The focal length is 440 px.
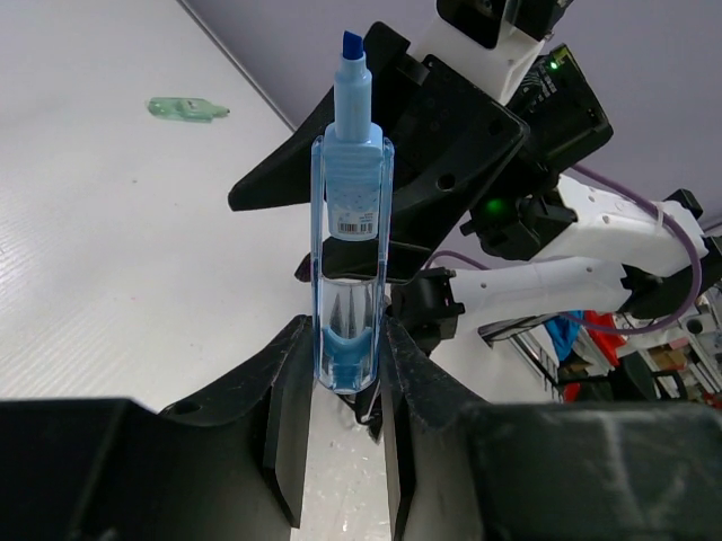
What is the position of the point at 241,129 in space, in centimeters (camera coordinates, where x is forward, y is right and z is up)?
(60.7, -16.9, 20.4)

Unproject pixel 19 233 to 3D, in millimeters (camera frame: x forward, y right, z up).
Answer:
(345, -272, 34)

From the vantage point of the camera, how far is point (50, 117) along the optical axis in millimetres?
408

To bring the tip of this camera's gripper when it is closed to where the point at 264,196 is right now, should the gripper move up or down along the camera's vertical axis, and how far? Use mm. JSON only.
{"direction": "up", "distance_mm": 54}

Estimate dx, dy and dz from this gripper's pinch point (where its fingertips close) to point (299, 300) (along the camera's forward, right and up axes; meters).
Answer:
(0.391, -0.073, -0.013)

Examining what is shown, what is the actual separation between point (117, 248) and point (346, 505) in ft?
1.114

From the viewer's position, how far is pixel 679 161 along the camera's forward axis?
2.056 ft

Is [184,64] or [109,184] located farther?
[184,64]

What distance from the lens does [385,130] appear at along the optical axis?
23.9 centimetres

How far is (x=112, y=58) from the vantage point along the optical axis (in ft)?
1.621

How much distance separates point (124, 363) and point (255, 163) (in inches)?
13.02

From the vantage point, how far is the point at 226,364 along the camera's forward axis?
16.80 inches

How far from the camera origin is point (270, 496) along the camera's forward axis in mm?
79

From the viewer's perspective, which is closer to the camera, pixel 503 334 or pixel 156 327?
pixel 156 327

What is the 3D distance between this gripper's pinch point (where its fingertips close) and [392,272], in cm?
8.7

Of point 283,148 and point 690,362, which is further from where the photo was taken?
point 690,362

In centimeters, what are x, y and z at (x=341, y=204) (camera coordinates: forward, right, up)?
(13.1, -0.7, 2.1)

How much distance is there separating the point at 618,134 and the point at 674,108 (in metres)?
0.069

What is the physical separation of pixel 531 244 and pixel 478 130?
157 mm

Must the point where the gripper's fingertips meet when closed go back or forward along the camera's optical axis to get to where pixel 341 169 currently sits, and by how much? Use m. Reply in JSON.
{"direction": "back", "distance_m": 0.025}

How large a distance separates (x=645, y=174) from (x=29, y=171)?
75.7cm

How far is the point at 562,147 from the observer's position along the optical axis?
0.898ft

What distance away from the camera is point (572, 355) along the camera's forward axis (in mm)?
1364

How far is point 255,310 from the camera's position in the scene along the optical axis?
48.4 centimetres

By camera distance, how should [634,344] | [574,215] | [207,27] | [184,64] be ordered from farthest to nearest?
[634,344] > [207,27] > [184,64] > [574,215]

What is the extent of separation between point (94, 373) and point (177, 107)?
0.336 m

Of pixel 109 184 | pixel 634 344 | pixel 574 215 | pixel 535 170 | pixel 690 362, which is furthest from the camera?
pixel 690 362
